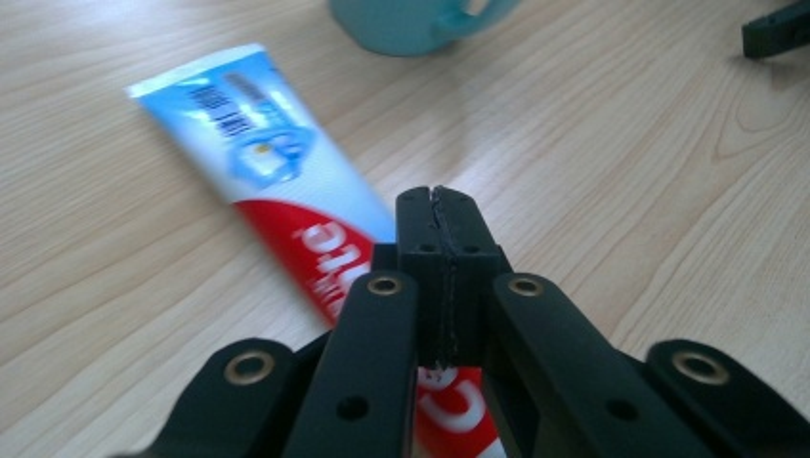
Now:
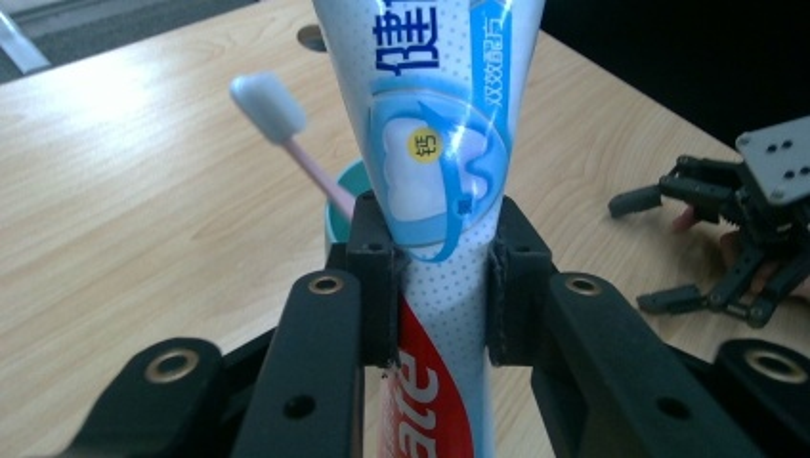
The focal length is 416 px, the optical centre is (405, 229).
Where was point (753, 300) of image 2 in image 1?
out of view
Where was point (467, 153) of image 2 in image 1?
moved
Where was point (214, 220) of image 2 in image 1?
out of view
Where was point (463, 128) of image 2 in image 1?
moved
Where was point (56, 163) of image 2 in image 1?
out of view
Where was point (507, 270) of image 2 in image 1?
on the gripper
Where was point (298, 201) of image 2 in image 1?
out of view
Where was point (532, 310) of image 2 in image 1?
on the gripper
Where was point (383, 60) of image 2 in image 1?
moved
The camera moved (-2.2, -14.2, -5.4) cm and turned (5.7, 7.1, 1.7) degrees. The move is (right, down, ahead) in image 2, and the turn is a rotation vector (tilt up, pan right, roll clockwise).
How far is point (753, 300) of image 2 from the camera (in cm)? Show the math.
Same point in image 1: out of view, so can't triangulate
Depth: about 28.2 cm
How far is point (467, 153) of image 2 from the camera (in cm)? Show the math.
Same point in image 1: it moved, so can't triangulate
Depth: about 7.6 cm
